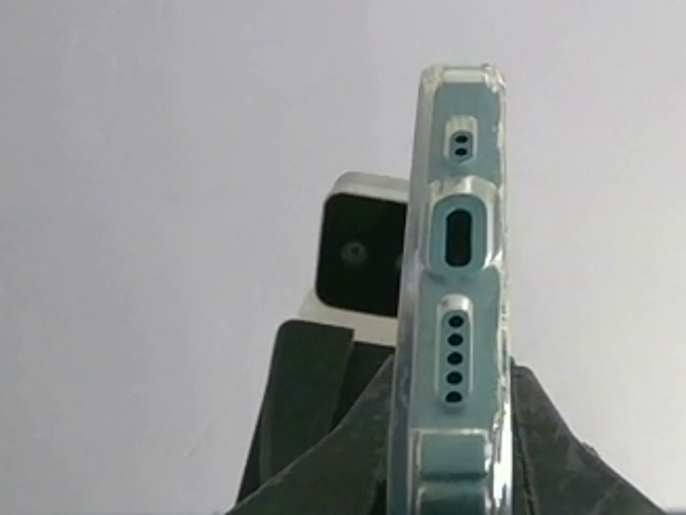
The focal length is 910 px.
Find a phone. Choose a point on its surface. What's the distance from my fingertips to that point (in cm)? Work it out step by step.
Where the fingertips would meet: at (449, 370), depth ≈ 14.9 cm
Phone: at (452, 361), depth ≈ 9.6 cm
Ahead = object depth − fingertip depth = 9.6 − 14.9 = -5.3 cm
Right of the fingertips ≈ 0.1 cm
Down from the fingertips ≈ -0.7 cm
Distance = √(ahead² + right² + down²) = √((-5.3)² + 0.1² + (-0.7)²) = 5.3 cm
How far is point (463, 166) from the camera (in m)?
0.112
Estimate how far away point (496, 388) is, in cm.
9.5
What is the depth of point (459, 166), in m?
0.112
